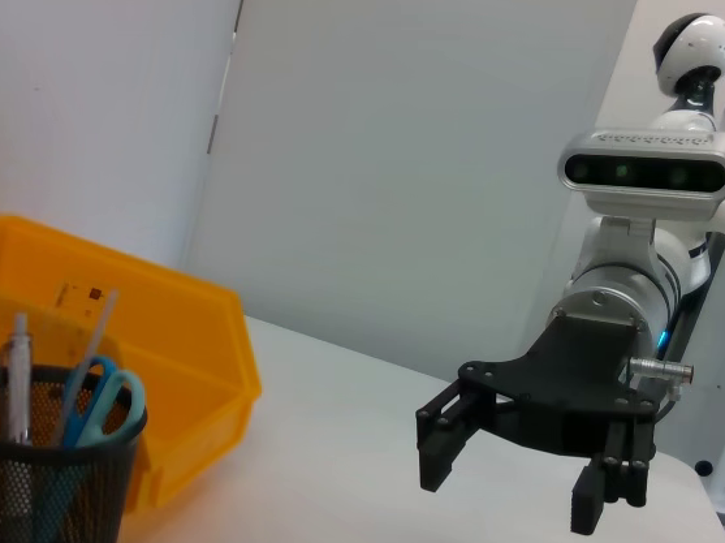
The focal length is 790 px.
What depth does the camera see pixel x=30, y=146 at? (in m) Its depth is about 0.583 m.
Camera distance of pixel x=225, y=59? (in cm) Looks like 84.1 cm.
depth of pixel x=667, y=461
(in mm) Approximately 780 mm.
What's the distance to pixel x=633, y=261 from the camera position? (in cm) The depth is 47.8 cm.
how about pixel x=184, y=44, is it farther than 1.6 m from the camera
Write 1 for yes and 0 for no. 0
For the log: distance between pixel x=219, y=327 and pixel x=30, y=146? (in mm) Somewhere around 202 mm.
